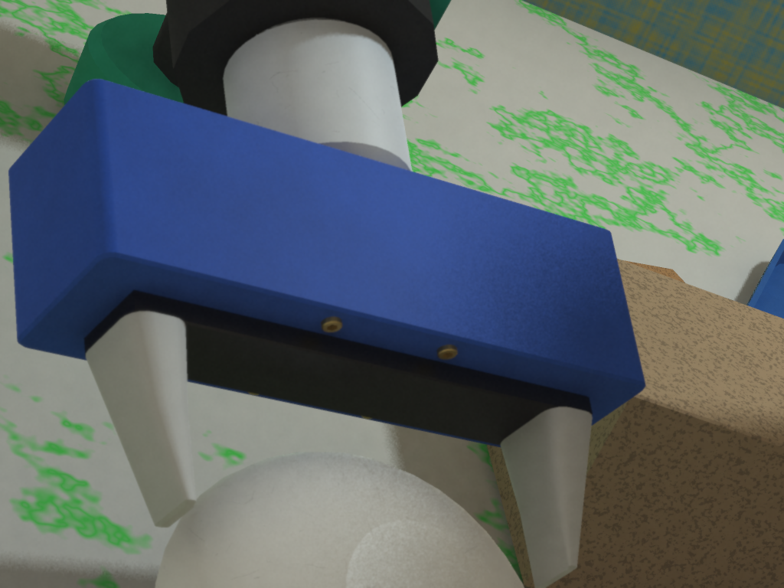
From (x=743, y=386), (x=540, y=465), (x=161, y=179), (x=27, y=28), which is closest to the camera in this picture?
(x=161, y=179)

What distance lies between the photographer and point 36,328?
1.521 feet

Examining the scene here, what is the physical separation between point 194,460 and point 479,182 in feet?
1.127

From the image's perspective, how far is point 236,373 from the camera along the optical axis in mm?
481

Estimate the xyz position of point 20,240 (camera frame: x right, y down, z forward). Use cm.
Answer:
(-8.6, -1.2, 47.7)

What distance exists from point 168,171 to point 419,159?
1.575ft

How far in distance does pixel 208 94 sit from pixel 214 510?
5.43 inches

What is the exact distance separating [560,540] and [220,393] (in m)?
0.199

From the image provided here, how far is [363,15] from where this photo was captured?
0.531 meters

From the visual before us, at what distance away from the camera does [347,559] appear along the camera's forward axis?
44.7cm

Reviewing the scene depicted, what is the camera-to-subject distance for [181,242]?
455 millimetres

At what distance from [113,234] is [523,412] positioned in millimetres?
126

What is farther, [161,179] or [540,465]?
[540,465]

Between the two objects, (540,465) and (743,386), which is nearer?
(540,465)

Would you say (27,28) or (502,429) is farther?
(27,28)

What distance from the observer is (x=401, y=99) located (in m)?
0.565

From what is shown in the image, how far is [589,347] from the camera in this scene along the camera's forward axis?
0.522 meters

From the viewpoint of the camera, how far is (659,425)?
0.625 m

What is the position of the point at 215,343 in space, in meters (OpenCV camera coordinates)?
(-0.040, 0.011, 0.468)

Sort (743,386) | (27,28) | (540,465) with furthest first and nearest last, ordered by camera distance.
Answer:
(27,28)
(743,386)
(540,465)

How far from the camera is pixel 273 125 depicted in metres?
0.512

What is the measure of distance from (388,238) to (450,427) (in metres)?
0.055

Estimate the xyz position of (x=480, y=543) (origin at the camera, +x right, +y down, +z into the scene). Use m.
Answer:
(0.020, 0.058, 0.477)
